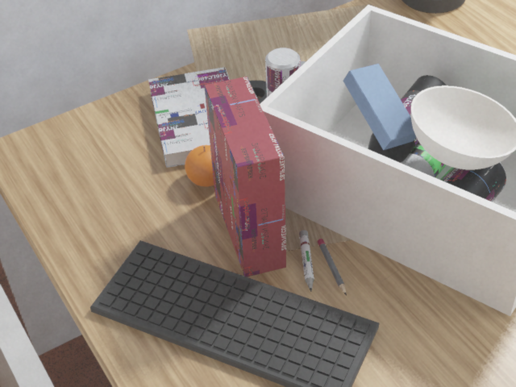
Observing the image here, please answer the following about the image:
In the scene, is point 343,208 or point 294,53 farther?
point 294,53

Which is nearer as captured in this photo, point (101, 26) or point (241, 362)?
point (241, 362)

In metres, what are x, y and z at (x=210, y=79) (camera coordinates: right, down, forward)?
(-0.080, -0.193, 1.457)

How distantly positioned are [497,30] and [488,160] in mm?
544

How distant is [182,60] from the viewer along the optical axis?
5.744 ft

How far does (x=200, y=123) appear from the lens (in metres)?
1.377

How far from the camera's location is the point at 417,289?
1.163 metres

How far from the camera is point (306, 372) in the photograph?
41.57 inches

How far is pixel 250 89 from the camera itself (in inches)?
45.01

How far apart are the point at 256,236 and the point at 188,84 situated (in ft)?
1.356

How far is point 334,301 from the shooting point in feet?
3.783

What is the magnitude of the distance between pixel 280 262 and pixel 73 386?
998mm

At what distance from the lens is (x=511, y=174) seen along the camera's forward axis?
1306mm

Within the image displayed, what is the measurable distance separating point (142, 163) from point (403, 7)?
0.619m

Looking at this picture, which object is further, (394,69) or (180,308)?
(394,69)

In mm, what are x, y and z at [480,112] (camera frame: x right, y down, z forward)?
(316, -115, 1224)

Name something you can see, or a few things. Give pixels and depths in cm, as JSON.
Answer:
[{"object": "marker", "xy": [306, 258], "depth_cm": 119.0}, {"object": "block", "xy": [380, 106], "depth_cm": 120.2}]

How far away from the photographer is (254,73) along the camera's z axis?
151.0 centimetres
